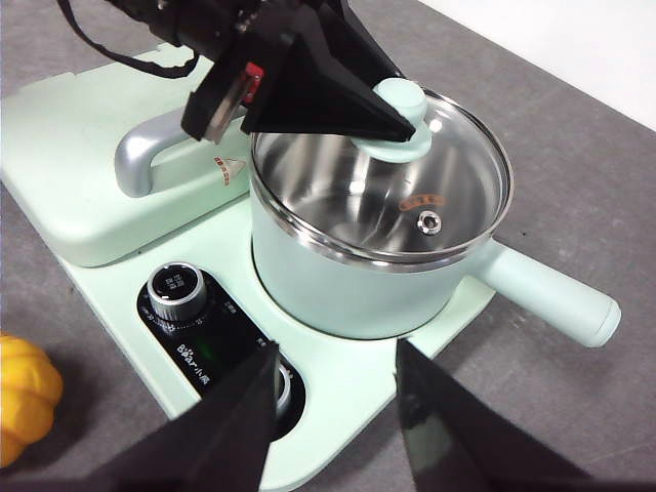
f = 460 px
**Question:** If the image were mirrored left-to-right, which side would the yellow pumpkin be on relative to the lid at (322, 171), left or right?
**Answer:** Right

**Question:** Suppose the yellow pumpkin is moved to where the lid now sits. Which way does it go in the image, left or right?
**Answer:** Right

